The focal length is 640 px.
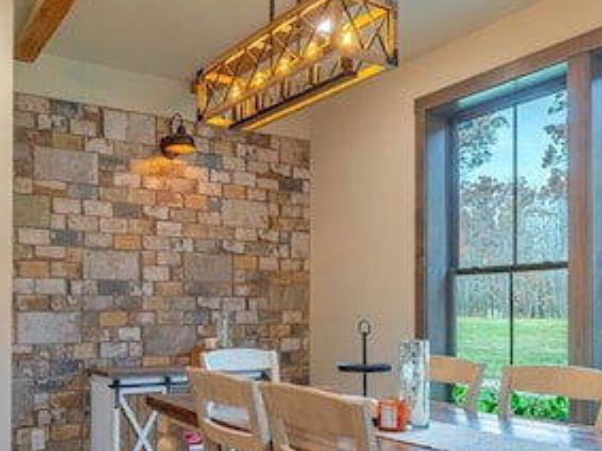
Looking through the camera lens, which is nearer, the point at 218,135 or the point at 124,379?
the point at 124,379

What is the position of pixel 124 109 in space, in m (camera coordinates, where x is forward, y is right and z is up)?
(4.30, -1.20, 0.77)

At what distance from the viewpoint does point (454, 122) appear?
4313 millimetres

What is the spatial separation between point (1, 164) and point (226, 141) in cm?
191

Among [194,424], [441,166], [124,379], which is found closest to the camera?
[194,424]

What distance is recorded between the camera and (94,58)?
13.5ft

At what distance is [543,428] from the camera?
2.32m

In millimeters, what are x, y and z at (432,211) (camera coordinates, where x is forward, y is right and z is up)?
(4162, 793, 65)

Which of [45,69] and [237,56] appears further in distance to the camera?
[45,69]

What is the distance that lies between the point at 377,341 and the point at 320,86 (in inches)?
94.1

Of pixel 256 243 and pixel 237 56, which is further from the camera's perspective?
pixel 256 243

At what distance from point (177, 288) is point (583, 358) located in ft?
8.17

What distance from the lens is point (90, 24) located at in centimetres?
367

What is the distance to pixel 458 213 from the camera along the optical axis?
423 centimetres

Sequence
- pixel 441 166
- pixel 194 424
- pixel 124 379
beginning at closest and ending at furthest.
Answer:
1. pixel 194 424
2. pixel 124 379
3. pixel 441 166

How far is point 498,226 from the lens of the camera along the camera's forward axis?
3.99 meters

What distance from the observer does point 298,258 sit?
502 cm

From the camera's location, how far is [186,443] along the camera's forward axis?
2816mm

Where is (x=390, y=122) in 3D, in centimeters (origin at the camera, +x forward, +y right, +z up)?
(449, 56, 66)

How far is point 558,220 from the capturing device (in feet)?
12.0

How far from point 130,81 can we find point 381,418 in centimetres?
303

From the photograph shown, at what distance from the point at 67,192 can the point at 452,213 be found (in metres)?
2.45

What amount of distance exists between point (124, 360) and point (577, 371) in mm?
2719
